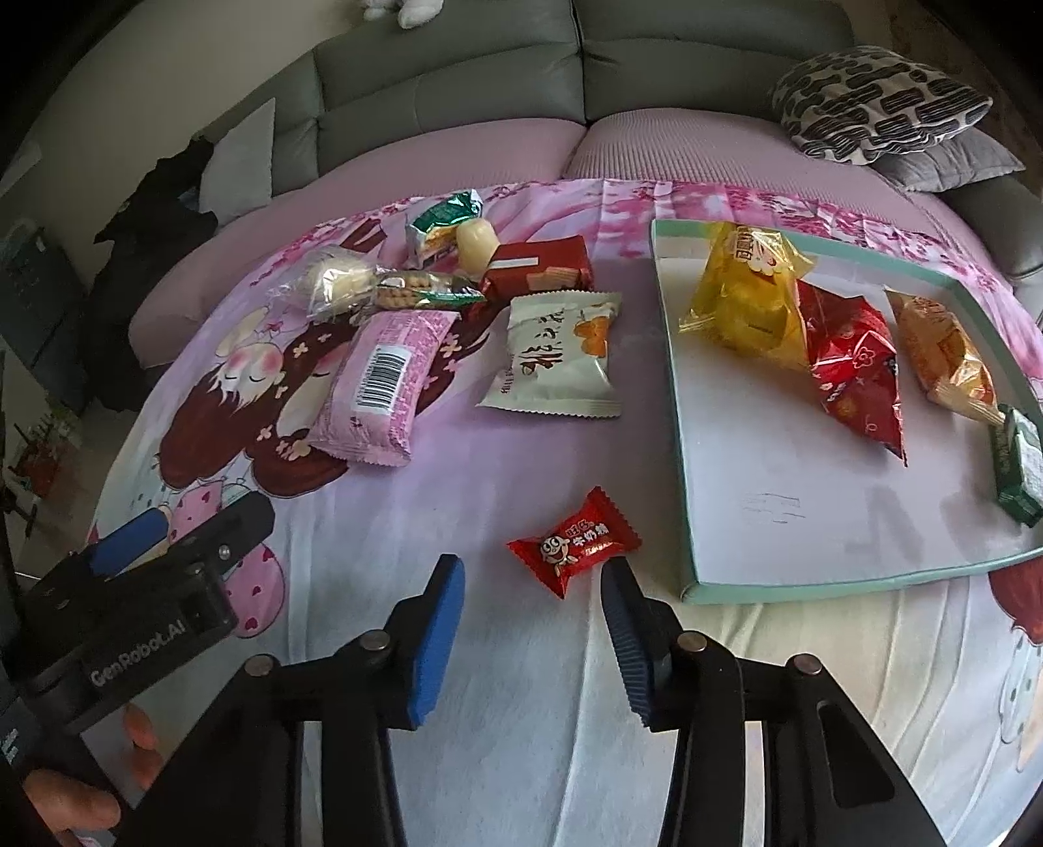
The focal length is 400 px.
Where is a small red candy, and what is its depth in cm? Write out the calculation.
Pixel: (574, 541)
Edge pixels: (532, 573), (621, 513)
Apparent span = sqrt((621 - 532)^2 + (573 - 513)^2) = 107 px
Actual span ≈ 4.0 cm
Depth = focal length * actual span / apparent span = 400 * 4.0 / 107 = 15.0 cm
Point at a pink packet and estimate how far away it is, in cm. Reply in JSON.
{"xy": [385, 385], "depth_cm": 18.4}
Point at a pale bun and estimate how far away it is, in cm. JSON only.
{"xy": [333, 281], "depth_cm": 25.0}
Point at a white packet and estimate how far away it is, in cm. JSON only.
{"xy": [555, 352], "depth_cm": 18.6}
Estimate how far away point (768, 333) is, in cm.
15.6
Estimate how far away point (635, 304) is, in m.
0.221
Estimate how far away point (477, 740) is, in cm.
11.8
